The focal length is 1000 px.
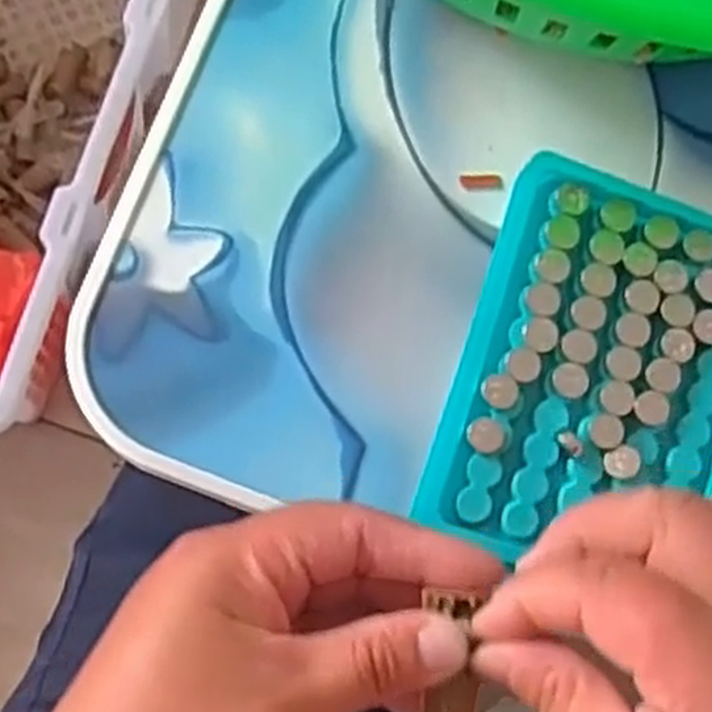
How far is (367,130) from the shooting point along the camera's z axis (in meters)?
0.36

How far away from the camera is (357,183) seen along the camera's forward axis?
0.35 meters

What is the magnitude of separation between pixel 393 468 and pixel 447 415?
0.03 meters

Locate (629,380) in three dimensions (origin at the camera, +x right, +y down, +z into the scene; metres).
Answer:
(0.088, 0.008, 0.317)

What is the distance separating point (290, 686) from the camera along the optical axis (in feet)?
0.81

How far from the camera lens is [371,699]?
0.26m

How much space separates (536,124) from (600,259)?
0.205 ft

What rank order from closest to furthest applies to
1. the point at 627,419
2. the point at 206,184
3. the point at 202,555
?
the point at 202,555, the point at 627,419, the point at 206,184

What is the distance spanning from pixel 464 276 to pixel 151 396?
0.11 metres

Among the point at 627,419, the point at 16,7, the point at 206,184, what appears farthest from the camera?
the point at 16,7

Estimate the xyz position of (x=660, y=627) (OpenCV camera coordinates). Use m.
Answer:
(0.072, 0.064, 0.225)

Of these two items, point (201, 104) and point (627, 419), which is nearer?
point (627, 419)

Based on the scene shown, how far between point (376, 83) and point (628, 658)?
0.22m

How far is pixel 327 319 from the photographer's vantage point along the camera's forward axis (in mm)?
342

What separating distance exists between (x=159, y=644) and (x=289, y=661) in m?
0.03

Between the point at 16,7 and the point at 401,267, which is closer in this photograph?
the point at 401,267

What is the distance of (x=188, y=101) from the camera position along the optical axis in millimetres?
353

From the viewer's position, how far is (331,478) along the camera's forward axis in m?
0.33

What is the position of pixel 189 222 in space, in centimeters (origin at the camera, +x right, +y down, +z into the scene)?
(-5.3, -4.1, 34.5)

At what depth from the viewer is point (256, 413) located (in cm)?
33.6

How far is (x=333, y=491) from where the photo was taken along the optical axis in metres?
0.33

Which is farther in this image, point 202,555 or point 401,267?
point 401,267

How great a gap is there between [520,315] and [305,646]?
13.0 centimetres
